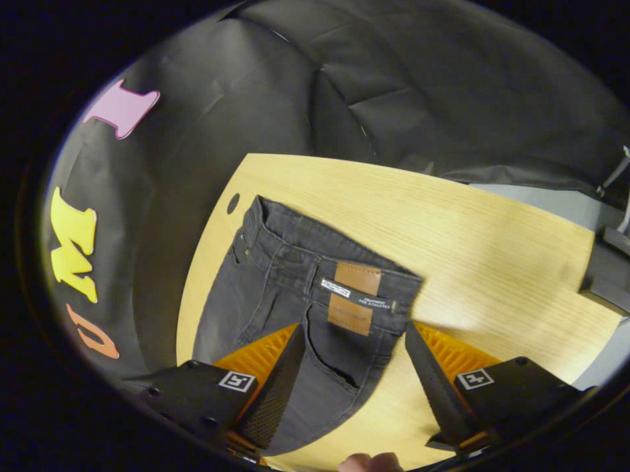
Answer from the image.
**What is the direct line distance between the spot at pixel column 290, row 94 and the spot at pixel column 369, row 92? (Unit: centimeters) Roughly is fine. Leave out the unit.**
25

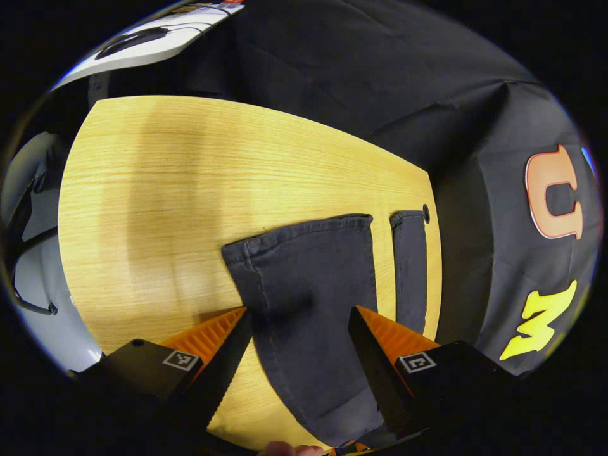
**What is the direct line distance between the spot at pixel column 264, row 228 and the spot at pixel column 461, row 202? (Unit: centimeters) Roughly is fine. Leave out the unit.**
64

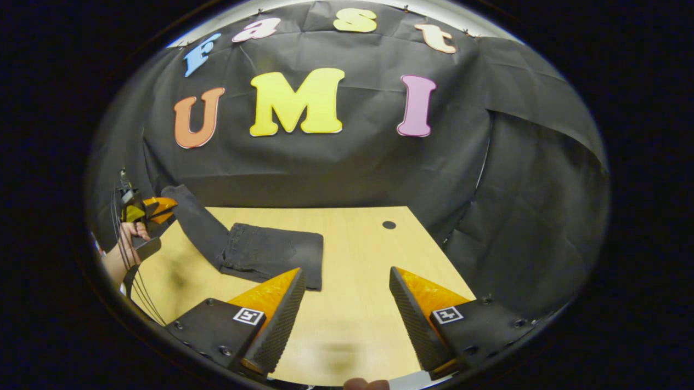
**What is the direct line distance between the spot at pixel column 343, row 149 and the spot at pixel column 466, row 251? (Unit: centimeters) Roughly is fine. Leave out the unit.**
93

